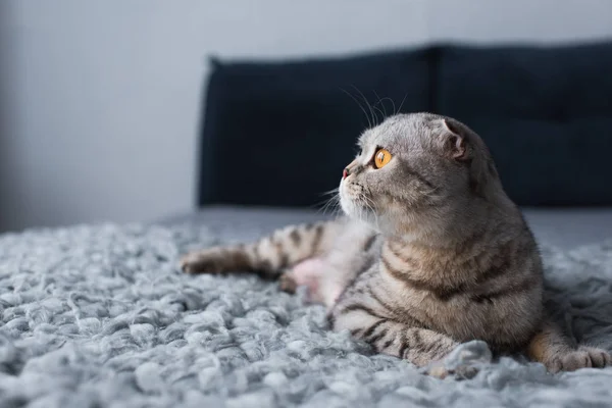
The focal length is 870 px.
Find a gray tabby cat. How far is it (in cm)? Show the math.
Position in the image: (417, 251)
Edge pixels: (188, 254), (607, 355)
Size in pixels = sqrt((607 - 188)^2 + (355 - 254)^2) = 431 px
Actual size: about 35.0 cm
Depth = focal length * actual size / size in pixels = 870 * 35.0 / 431 = 70.6 cm
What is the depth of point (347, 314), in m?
0.741
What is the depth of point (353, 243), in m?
0.914
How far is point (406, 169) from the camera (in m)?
0.705
